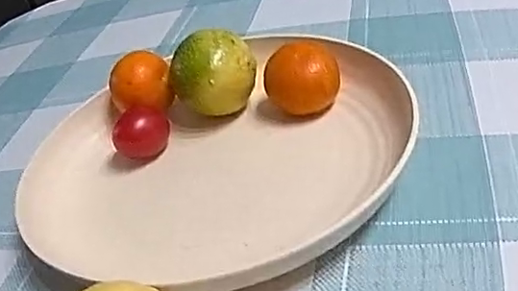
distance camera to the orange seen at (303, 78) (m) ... 0.300
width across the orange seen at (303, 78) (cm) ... 4.1
